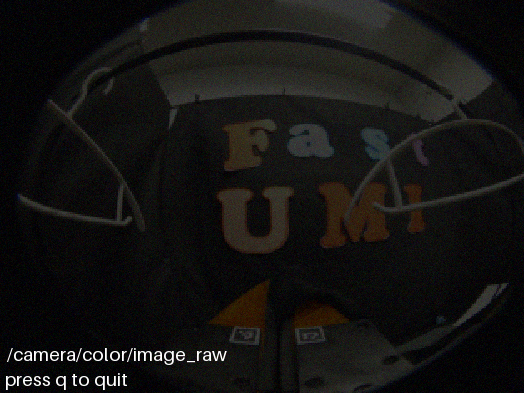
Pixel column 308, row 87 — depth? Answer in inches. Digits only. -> 54.8
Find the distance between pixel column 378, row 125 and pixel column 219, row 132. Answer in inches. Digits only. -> 36.8
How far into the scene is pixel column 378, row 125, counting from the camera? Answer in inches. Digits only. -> 32.1
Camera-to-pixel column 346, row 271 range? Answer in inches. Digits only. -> 24.0
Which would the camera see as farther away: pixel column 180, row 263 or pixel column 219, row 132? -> pixel column 219, row 132
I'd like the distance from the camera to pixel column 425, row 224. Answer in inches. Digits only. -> 24.0
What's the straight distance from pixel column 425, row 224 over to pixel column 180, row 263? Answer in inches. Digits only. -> 49.7
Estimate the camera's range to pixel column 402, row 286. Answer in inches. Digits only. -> 20.9
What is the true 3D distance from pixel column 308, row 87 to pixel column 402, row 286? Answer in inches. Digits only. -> 77.5
